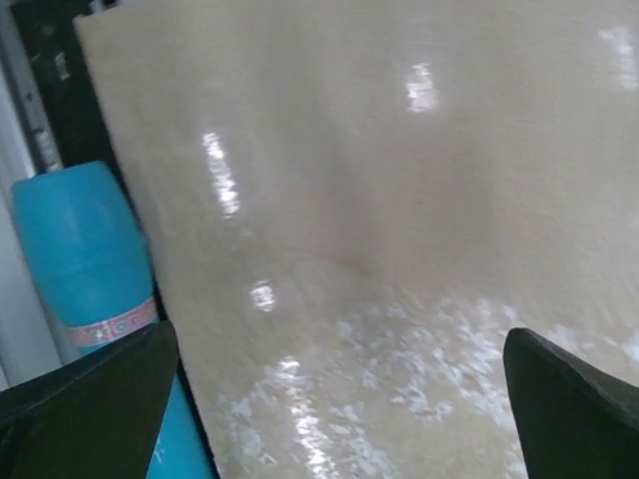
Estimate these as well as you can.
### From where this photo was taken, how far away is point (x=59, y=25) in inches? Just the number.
9.9

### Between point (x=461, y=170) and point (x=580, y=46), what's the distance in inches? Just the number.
2.6

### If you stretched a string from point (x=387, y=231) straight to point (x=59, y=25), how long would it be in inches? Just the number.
6.6

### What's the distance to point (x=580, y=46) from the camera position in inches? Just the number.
8.3

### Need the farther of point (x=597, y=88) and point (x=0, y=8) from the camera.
point (x=0, y=8)

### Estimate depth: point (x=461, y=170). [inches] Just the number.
8.9

